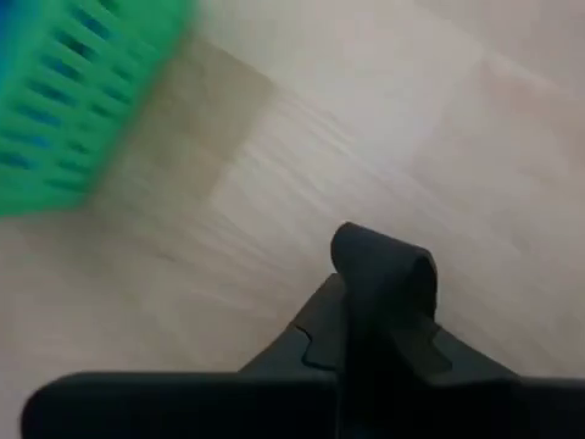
Q1. Between the point at (89,155) and the point at (385,299), what's closest to the camera?
Options: the point at (89,155) | the point at (385,299)
A1. the point at (385,299)

Q2. how far between the point at (89,155) and the point at (235,42)
Options: 0.06m | 0.11m
A2. 0.06m

Q3. Estimate the real-world distance between the point at (351,59) and the point at (385,299).
Options: 0.05m | 0.08m | 0.15m
A3. 0.08m

Q4. In this image, which is closer: the point at (330,278) or the point at (351,59)?
Options: the point at (330,278) | the point at (351,59)
A4. the point at (330,278)

Q5. Between the point at (330,278) and the point at (388,72), what's the distance?
Options: 0.14m | 0.07m
A5. 0.07m

